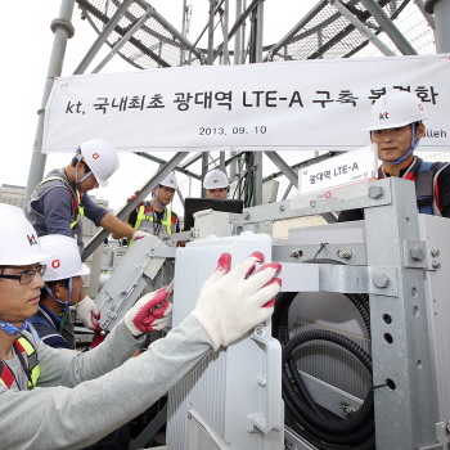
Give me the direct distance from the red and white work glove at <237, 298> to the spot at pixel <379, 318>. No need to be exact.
They're about 31 centimetres apart.
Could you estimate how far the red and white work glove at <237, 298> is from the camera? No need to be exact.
Around 78 centimetres.
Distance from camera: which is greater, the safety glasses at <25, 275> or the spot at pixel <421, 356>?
The safety glasses at <25, 275>, it's more distant.
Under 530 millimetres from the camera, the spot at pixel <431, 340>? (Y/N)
N
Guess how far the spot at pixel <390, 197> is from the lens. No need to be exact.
77 centimetres from the camera.
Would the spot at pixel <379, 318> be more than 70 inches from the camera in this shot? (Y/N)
N
